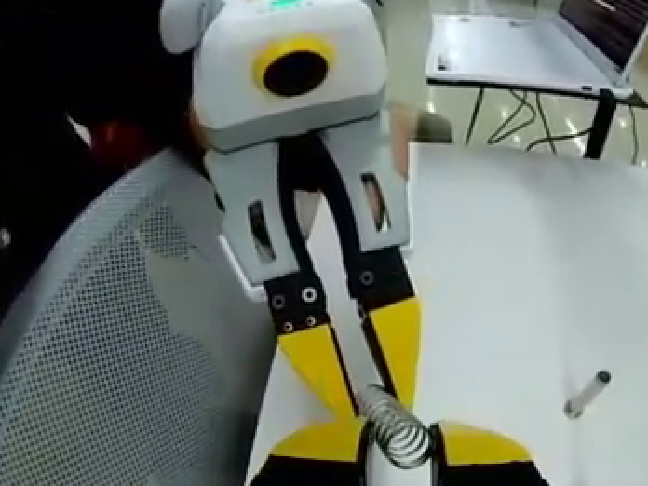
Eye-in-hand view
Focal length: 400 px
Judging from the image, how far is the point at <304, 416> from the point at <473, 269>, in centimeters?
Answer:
Approximately 21.5cm.
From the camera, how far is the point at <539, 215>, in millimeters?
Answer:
The depth is 418mm.
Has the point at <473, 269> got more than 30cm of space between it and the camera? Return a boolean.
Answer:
True
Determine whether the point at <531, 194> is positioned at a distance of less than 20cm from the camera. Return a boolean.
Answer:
False
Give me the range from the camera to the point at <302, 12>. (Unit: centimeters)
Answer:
I'd say 10.3cm.
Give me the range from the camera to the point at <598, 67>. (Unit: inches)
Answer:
About 15.5in from the camera.
